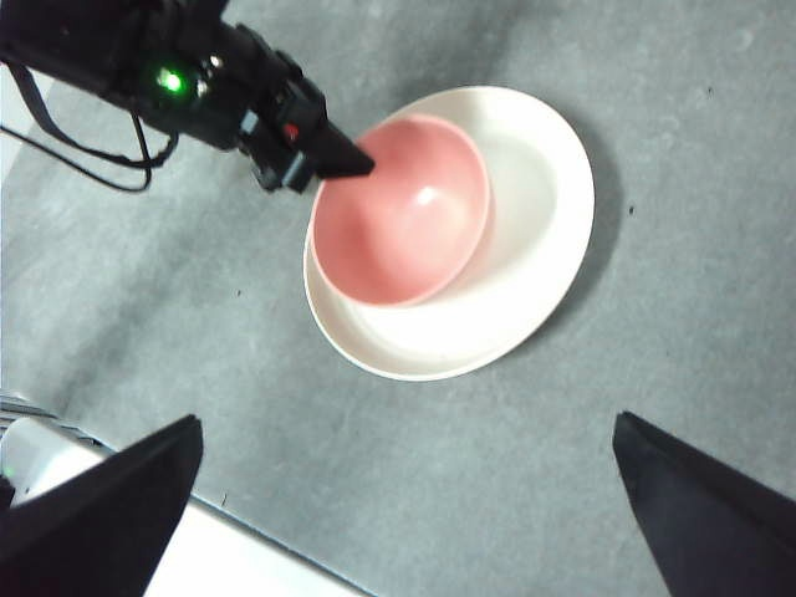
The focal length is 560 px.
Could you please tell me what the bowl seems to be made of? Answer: It seems to be made of smooth, glossy plastic or ceramic.
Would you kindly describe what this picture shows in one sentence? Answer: A black robot arm reaches toward a pink bowl sitting on a white plate on a grey surface.
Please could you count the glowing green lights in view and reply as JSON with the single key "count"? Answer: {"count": 1}
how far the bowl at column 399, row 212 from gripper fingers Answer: 11.1 inches
